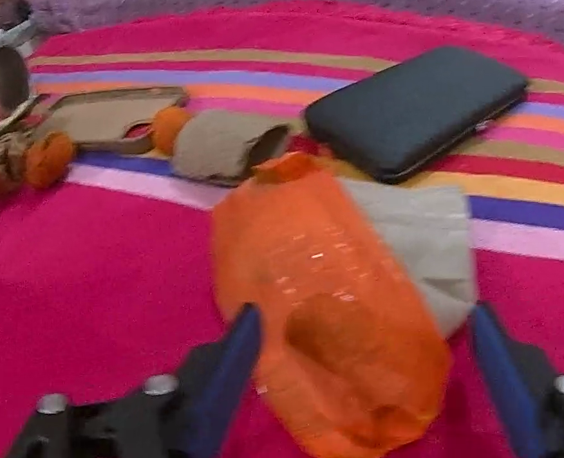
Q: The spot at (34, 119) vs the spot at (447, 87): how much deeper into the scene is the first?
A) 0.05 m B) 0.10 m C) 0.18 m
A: B
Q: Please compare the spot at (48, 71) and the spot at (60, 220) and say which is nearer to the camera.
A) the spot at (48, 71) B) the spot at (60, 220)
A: B
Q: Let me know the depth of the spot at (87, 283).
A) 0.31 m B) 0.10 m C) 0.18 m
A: C
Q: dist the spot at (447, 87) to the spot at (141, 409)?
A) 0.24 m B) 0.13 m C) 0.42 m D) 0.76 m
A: A
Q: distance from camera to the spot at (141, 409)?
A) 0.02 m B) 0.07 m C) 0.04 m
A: B
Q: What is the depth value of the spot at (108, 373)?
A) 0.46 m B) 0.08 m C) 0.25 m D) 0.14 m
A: D
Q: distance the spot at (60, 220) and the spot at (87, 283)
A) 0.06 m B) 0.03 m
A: A
